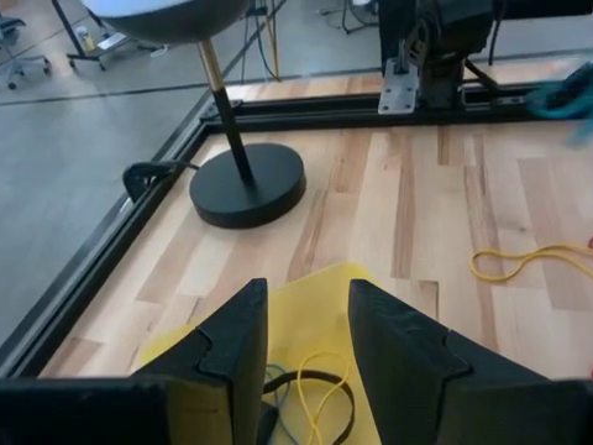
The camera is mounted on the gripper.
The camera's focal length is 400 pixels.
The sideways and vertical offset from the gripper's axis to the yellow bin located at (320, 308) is 3.1 centimeters to the right and 13.1 centimeters down.
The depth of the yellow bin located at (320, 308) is 35.0 centimeters.
